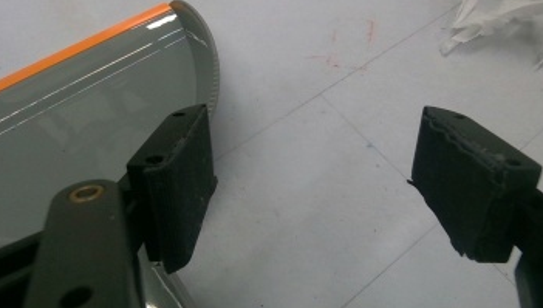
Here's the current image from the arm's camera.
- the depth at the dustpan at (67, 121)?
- Its depth is about 7.8 inches.
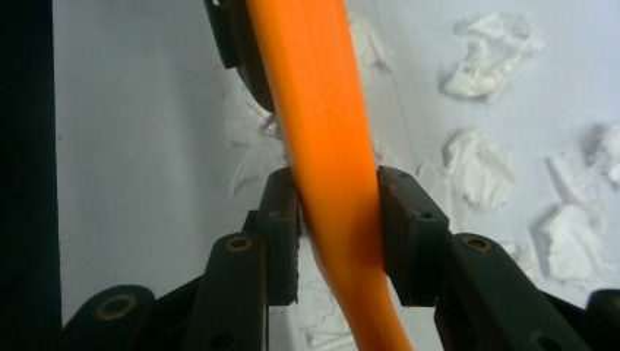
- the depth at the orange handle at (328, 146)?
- Its depth is about 3.3 inches.
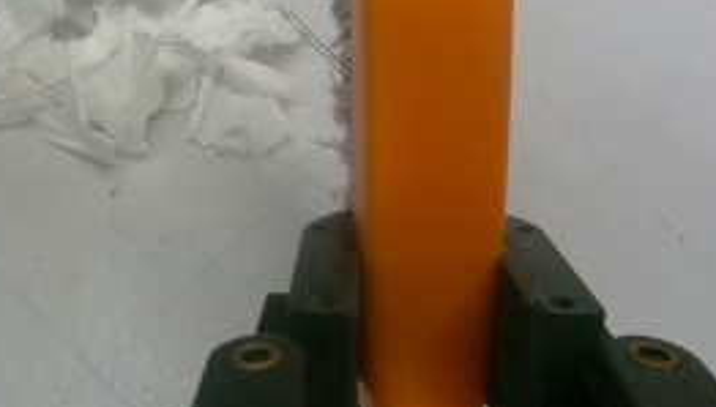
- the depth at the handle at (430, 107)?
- Its depth is about 3.3 inches.
